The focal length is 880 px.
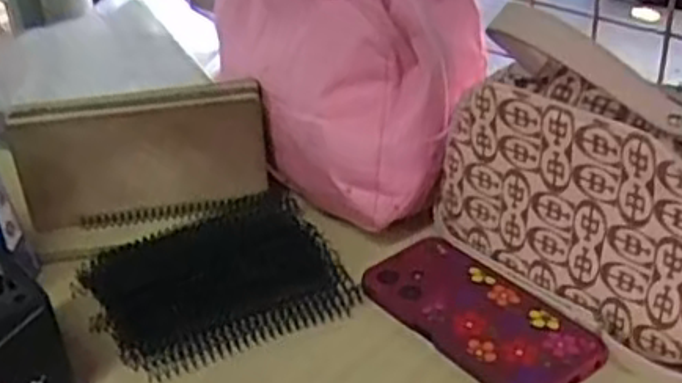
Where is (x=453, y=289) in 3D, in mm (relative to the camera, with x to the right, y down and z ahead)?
(81, 71, 645)

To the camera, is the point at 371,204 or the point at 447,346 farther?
the point at 371,204

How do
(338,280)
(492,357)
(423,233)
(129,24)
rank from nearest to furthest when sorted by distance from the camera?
(492,357), (338,280), (423,233), (129,24)

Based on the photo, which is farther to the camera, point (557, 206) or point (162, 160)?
point (162, 160)

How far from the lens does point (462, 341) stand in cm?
60.2

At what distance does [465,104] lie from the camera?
627 mm

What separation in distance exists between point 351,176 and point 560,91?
0.558ft

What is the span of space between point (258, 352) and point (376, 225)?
0.147m

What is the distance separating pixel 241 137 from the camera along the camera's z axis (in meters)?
0.720

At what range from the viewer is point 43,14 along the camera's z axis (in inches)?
44.68

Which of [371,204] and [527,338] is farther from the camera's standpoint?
[371,204]

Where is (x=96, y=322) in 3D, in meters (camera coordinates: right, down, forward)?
(-0.176, 0.094, 0.632)

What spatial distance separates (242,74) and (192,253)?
0.163 meters

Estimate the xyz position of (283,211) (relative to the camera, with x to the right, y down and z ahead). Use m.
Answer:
(-0.046, 0.016, 0.711)

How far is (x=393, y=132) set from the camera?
2.214 ft

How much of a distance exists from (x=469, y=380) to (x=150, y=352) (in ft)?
0.721

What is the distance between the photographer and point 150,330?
0.629 meters

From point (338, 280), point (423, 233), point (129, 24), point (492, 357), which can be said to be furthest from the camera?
point (129, 24)

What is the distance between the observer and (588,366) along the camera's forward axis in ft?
1.898

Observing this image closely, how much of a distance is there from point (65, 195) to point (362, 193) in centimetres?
24.6

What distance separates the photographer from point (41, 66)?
1.068 meters

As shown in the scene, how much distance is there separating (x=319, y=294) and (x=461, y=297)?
0.102 metres

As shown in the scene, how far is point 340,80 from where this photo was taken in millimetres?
668
